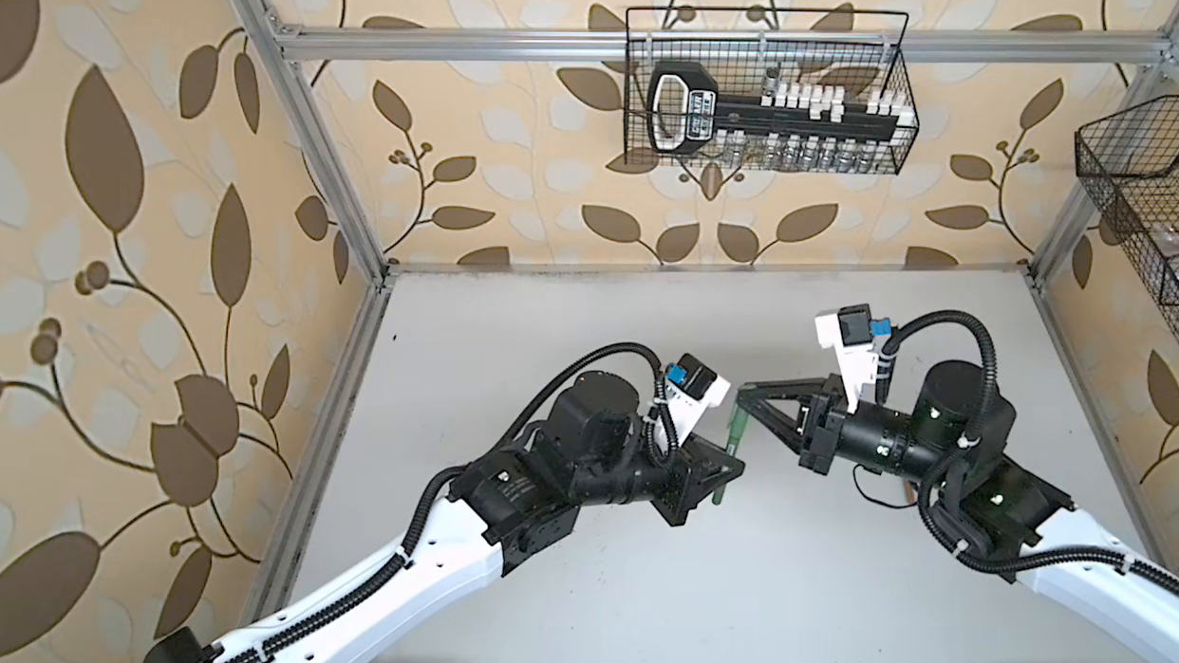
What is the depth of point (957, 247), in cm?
122.4
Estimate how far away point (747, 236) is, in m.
1.209
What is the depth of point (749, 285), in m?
1.229
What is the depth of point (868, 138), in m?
0.884
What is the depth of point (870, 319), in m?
0.621
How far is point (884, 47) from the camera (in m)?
0.912
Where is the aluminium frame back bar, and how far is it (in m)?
(608, 46), 0.912 m
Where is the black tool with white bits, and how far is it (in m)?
(687, 114), 0.852 m
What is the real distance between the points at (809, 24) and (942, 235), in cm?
45.8
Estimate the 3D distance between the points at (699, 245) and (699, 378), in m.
0.638
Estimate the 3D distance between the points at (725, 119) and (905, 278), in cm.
54.7
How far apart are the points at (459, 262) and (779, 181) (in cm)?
58.3
